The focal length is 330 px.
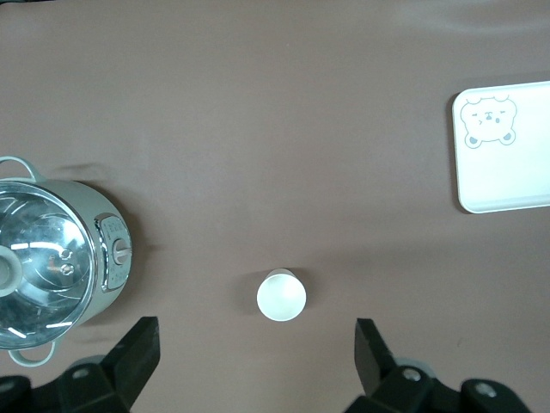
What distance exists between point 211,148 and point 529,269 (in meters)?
0.625

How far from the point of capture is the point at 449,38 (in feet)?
1.937

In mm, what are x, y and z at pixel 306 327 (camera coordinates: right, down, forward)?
(53, 216, 613)

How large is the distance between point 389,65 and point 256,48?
9.42 inches

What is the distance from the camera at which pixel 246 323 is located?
0.612 meters

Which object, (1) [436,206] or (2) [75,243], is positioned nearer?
(2) [75,243]

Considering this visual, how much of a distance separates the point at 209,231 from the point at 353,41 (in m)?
0.425

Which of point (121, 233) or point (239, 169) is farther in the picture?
point (239, 169)

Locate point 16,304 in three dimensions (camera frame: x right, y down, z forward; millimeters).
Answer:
(-406, 146, 514)

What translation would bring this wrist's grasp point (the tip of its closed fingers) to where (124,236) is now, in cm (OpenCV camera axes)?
(-23.9, -2.0, 37.4)

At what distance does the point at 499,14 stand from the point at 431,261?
0.459 metres

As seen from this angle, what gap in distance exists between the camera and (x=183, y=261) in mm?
605

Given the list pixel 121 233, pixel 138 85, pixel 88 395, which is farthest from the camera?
pixel 138 85

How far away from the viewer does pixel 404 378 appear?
0.103m

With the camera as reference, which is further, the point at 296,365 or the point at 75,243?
the point at 296,365

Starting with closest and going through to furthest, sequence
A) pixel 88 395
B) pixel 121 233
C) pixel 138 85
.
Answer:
1. pixel 88 395
2. pixel 121 233
3. pixel 138 85

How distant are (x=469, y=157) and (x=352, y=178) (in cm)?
21.5

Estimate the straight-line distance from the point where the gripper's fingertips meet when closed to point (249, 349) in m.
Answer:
0.493

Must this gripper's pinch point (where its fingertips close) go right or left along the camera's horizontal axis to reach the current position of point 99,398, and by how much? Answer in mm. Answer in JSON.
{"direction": "left", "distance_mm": 37}

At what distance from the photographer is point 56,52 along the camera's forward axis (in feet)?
1.913

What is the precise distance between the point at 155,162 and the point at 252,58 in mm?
251

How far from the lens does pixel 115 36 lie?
583 mm

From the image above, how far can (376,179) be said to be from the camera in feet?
1.971

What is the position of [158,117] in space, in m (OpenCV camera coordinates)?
(-0.212, -0.165, 0.591)

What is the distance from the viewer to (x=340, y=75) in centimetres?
59.1

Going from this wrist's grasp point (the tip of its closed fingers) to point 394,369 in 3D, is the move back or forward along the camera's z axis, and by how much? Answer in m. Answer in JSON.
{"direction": "back", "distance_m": 0.053}

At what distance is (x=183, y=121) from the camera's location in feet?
1.942
